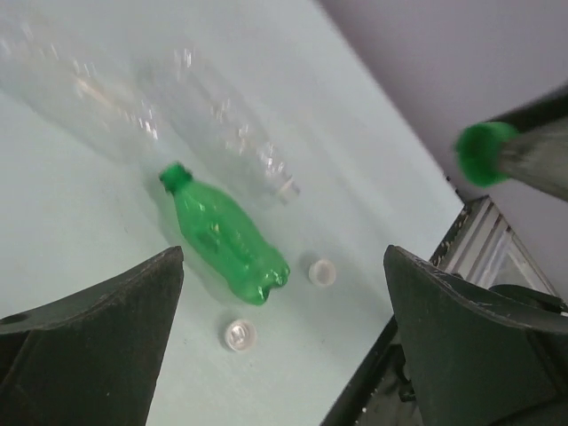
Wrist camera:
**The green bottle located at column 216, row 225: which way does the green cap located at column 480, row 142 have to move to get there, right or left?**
left

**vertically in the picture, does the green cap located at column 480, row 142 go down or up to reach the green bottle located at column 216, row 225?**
down

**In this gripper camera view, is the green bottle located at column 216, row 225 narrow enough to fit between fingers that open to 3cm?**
No.

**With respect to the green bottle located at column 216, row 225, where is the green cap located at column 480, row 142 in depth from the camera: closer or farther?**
closer

